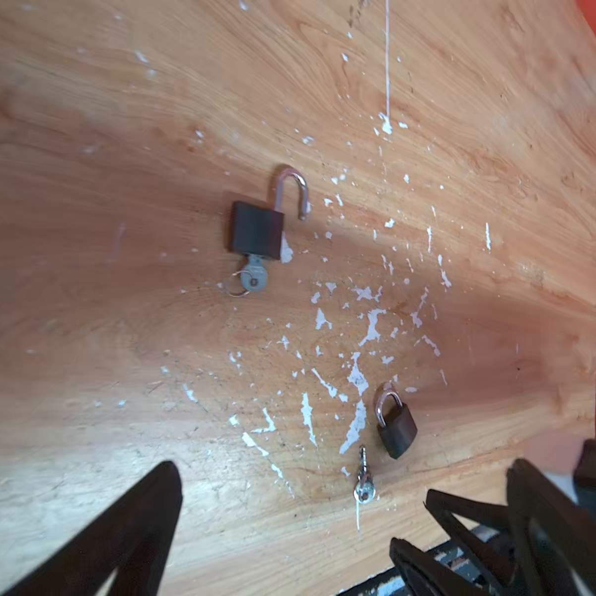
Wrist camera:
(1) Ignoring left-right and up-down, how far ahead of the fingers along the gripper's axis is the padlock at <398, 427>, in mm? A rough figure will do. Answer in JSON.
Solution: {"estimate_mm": 133}
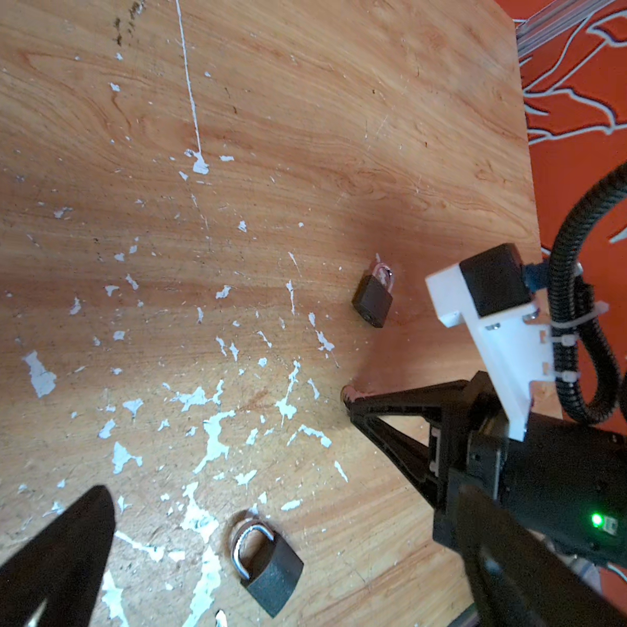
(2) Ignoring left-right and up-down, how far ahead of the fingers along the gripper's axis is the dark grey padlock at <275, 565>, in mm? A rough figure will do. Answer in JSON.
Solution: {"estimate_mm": 59}
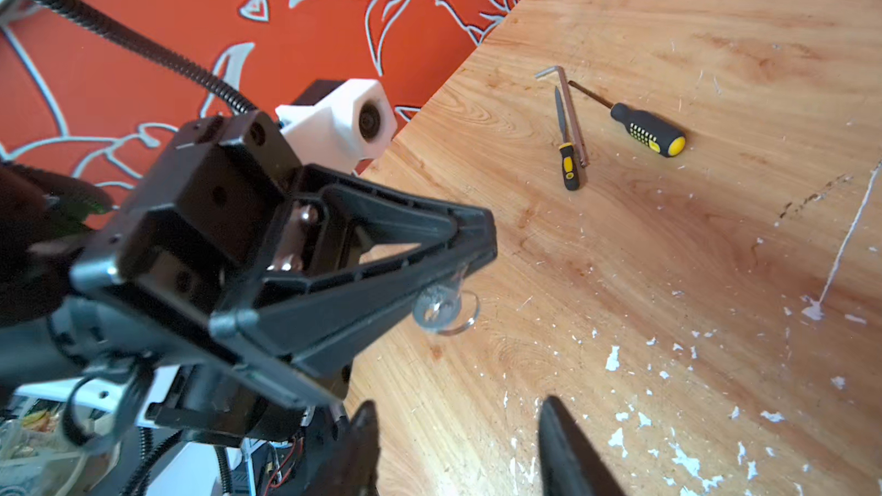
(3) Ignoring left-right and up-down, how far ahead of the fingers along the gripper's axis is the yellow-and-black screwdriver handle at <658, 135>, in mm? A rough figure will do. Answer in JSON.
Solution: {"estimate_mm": 293}
